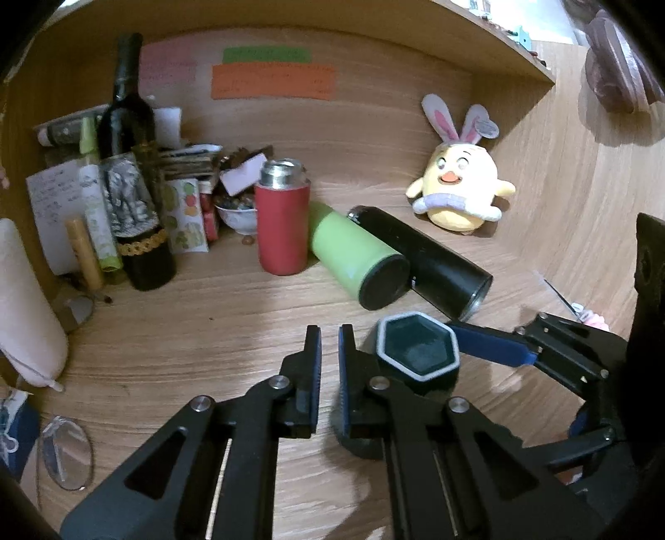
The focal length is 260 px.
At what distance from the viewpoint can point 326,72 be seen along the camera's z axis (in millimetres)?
332

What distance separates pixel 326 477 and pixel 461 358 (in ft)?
0.53

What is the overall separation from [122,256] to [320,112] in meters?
0.37

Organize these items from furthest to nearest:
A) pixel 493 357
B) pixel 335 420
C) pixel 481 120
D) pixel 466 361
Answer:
1. pixel 481 120
2. pixel 466 361
3. pixel 335 420
4. pixel 493 357

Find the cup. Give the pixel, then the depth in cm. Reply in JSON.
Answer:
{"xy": [417, 352], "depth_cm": 11.1}

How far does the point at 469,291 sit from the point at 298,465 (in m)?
0.20

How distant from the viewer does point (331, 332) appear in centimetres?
23.3

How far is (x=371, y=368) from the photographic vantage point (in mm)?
89

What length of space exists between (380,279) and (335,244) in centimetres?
6.4

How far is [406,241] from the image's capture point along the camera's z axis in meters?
0.28

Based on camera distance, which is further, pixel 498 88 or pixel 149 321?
pixel 498 88

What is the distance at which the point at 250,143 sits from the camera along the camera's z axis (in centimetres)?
36.9

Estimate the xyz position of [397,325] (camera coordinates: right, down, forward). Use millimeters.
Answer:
(33, 28, 125)

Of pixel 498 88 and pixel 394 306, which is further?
pixel 498 88

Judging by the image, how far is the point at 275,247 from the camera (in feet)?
0.90

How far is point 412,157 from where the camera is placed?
18.72 inches

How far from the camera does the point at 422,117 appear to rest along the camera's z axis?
16.78 inches

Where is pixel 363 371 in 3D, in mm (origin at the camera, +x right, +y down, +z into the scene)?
(11, 37, 86)
